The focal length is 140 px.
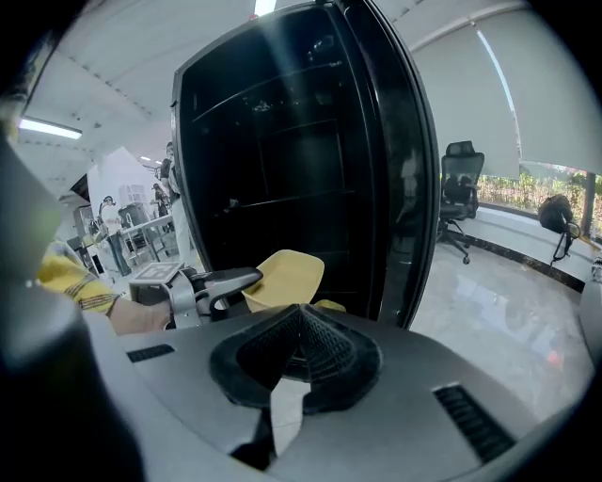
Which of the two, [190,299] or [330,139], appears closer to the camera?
[190,299]

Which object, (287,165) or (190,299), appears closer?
(190,299)

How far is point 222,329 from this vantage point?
6.6 cm

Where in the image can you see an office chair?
(461, 189)

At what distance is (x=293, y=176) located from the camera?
37.1 centimetres

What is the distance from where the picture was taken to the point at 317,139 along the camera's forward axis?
1.028 feet

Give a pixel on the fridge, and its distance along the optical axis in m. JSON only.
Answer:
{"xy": [283, 161], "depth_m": 0.358}

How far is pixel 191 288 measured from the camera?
13.5 cm

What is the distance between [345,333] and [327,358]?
0.026m

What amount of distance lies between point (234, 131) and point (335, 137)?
0.780 feet

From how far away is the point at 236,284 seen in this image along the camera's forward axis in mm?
191

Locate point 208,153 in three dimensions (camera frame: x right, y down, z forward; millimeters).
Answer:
(-175, -157, 214)

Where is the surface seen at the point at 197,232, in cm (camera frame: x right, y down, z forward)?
(-17.8, -1.0, 20.9)

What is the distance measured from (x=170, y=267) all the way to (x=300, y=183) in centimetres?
34.2

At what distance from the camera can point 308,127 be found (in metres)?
0.302

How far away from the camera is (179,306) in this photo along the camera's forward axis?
119 mm

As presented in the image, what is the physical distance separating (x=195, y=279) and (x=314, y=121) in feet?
1.330

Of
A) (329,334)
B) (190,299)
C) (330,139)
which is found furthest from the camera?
(330,139)

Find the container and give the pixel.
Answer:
(283,278)

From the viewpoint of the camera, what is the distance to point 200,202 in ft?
0.692
